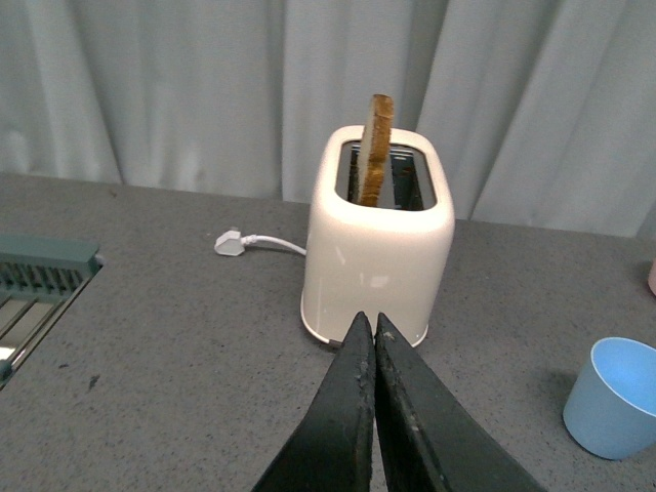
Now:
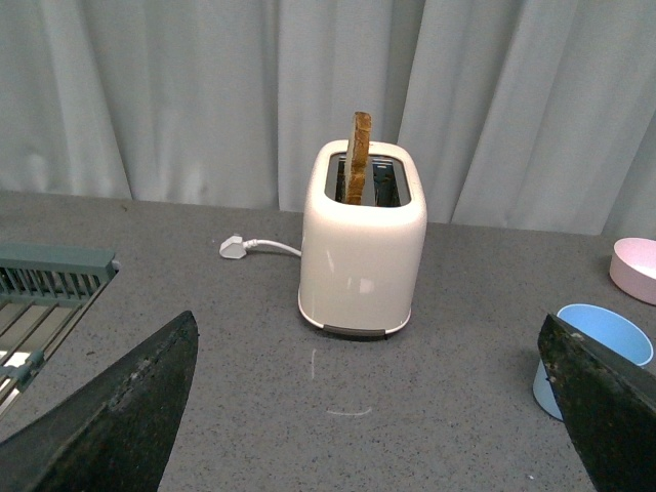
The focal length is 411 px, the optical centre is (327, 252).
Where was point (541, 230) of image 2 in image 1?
[570, 230]
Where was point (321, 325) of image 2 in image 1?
[326, 340]
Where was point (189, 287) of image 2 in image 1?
[179, 288]
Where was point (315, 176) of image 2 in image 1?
[324, 169]
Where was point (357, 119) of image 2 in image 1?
[376, 103]
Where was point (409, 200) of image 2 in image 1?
[434, 202]
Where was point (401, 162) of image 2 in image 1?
[423, 154]
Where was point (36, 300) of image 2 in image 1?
[13, 295]
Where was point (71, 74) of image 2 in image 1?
[50, 42]
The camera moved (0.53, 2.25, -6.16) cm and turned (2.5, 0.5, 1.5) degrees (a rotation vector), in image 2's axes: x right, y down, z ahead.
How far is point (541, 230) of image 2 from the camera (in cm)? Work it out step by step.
In image 1: (570, 230)
Lens distortion: small
Corrected for the turn = (570, 230) rotated by (-2.5, -0.5, -1.5) degrees = (564, 242)
Disparity in x = 564 - 541 = 23 px
Pixels from centre = 564 - 327 = 237 px
Depth = (focal length * move right - pixels from centre * move ahead) / disparity = (411 * 0.53 - 237 * (-6.16)) / 23 = (217.83 - (-1459.92)) / 23 = 1677.75 / 23 = 72.9 cm
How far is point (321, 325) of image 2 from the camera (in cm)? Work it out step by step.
In image 1: (326, 340)
Lens distortion: small
Corrected for the turn = (326, 340) rotated by (-2.5, -0.5, -1.5) degrees = (325, 359)
Disparity in y = 359 - 325 = 34 px
Pixels from centre = 359 - 252 = 107 px
Depth = (focal length * move down - pixels from centre * move ahead) / disparity = (411 * 2.25 - 107 * (-6.16)) / 34 = (924.75 - (-659.12)) / 34 = 1583.87 / 34 = 46.6 cm
